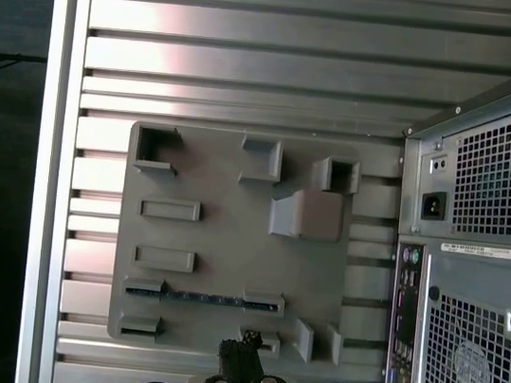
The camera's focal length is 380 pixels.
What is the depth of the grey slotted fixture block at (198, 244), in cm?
36.2
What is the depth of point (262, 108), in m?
0.366
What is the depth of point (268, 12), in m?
0.368
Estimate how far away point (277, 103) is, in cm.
36.6
